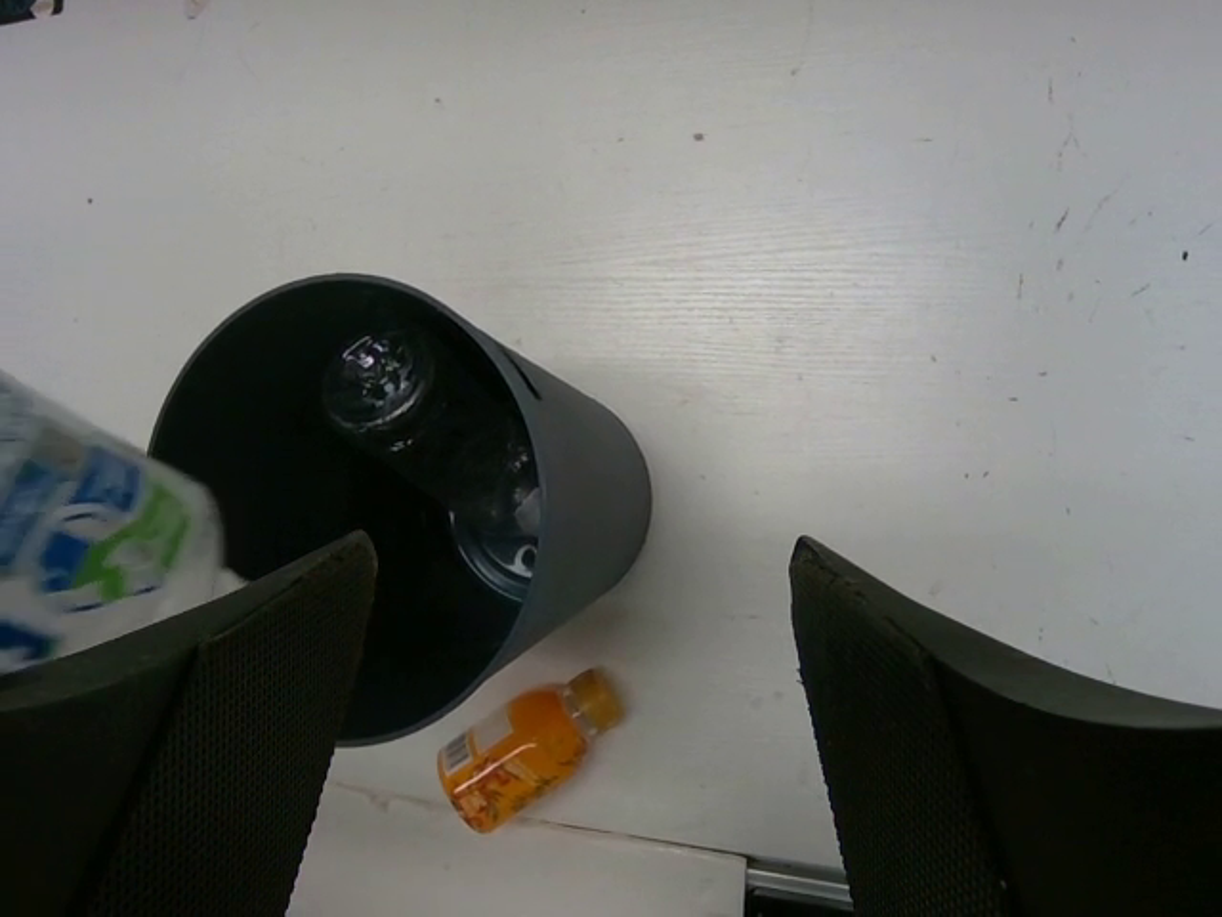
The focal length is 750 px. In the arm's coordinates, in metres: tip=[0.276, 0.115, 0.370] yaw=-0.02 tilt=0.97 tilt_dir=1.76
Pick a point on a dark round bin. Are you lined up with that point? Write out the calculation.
Dark round bin: pixel (243, 428)
Spot straight below the gripper: (763, 525)
Offset right in the picture ≈ -0.230 m
Offset up in the picture ≈ 0.047 m
Picture right, in the arm's axes = (cos(yaw), sin(yaw)) = (cos(-0.02), sin(-0.02)) = (1.000, -0.020)
Picture up, in the arm's axes = (-sin(yaw), cos(yaw)) = (0.020, 1.000)
Move = offset right × picture right + offset up × picture up = -0.230 × (1.000, -0.020) + 0.047 × (0.020, 1.000) = (-0.229, 0.052) m
Target = tip + move = (0.276, 0.115) + (-0.229, 0.052) = (0.047, 0.167) m
Length of the move = √((-0.229)² + 0.052²) = 0.235 m
Lined up (within 0.02 m)? 0.235 ≥ 0.02, so no
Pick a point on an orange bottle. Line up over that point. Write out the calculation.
Orange bottle: pixel (506, 763)
Spot straight below the gripper: (763, 525)
Offset right in the picture ≈ -0.152 m
Offset up in the picture ≈ -0.149 m
Picture right, in the arm's axes = (cos(yaw), sin(yaw)) = (cos(-0.02), sin(-0.02)) = (1.000, -0.020)
Picture up, in the arm's axes = (-sin(yaw), cos(yaw)) = (0.020, 1.000)
Move = offset right × picture right + offset up × picture up = -0.152 × (1.000, -0.020) + (-0.149) × (0.020, 1.000) = (-0.155, -0.146) m
Target = tip + move = (0.276, 0.115) + (-0.155, -0.146) = (0.121, -0.031) m
Length of the move = √((-0.155)² + (-0.146)²) = 0.213 m
Lined up to begin with (within 0.02 m)? 0.213 ≥ 0.02, so no
